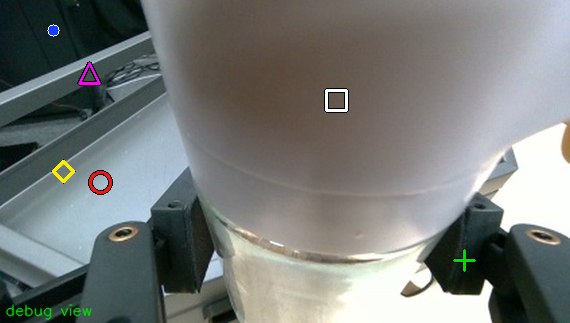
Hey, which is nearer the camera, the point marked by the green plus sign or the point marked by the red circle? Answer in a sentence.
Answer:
Out of the point marked by the green plus sign and the point marked by the red circle, closest to the camera is the point marked by the green plus sign.
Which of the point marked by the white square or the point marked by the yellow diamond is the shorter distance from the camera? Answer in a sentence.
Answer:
Of the point marked by the white square and the point marked by the yellow diamond, the one in front from the camera's view is the point marked by the white square.
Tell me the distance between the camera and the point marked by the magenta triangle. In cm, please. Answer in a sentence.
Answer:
The z-distance from the camera to the point marked by the magenta triangle is 23 cm.
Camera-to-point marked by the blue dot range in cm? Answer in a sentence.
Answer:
Measured from the camera, the point marked by the blue dot is 116 cm away.
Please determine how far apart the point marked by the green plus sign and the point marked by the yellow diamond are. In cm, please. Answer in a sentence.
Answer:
The distance separating the point marked by the green plus sign and the point marked by the yellow diamond is roughly 26 cm.
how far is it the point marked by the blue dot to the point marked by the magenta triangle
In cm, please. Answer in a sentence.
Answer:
The point marked by the blue dot and the point marked by the magenta triangle sit about 130 cm from each other.
